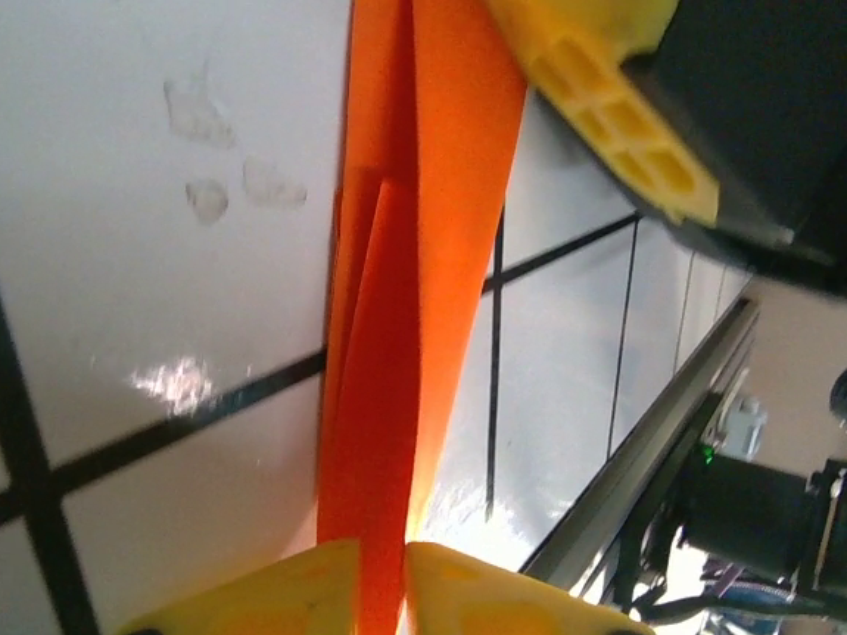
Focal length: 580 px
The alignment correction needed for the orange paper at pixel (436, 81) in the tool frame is 0.9 cm to the right and 7.0 cm up.
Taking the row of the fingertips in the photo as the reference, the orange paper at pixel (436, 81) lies above it.
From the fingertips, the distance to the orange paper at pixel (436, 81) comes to 8.0 cm.
